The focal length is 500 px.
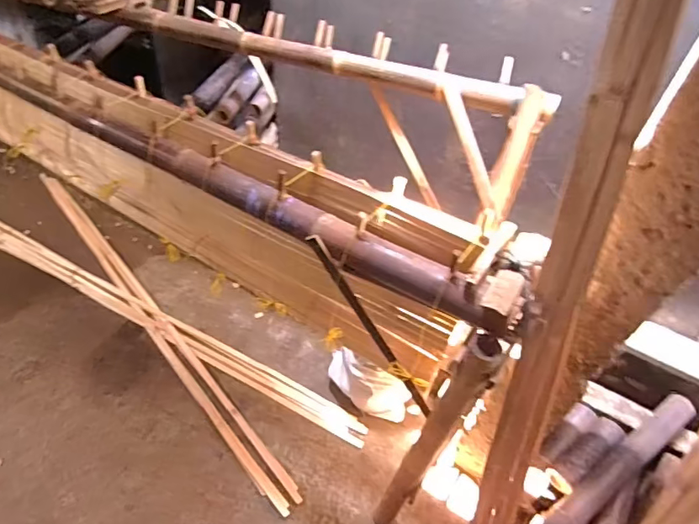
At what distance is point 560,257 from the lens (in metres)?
0.862

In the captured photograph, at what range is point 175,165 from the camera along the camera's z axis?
112.4 cm

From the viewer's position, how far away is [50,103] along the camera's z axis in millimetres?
1279

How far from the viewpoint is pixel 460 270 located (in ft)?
2.853

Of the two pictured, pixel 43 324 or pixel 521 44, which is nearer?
pixel 521 44

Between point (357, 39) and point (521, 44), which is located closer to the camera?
point (521, 44)

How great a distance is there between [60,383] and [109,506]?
1.619 ft

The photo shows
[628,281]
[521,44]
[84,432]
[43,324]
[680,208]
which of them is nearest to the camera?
[680,208]

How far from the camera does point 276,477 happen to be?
1496mm

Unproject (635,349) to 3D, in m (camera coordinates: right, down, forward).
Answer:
(0.901, 0.284, 1.761)

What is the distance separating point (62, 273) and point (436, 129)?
1.617m

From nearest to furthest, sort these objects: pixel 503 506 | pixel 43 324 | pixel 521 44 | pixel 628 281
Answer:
pixel 628 281
pixel 503 506
pixel 521 44
pixel 43 324

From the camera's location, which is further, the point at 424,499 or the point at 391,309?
the point at 424,499

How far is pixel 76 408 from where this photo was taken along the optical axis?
5.143 feet

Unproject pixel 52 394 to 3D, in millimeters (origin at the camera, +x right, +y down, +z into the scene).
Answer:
(-1025, 455, 1581)

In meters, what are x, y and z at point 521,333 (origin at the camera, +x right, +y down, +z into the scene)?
(0.284, 0.123, 0.907)

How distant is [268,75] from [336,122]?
33.5 cm

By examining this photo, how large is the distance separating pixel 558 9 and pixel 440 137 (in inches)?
21.07

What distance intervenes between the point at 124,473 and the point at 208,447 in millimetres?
263

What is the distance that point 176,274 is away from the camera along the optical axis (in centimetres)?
203.1

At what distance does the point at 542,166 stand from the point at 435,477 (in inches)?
38.95

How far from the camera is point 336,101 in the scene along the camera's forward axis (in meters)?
1.866

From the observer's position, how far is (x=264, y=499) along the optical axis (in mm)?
1454
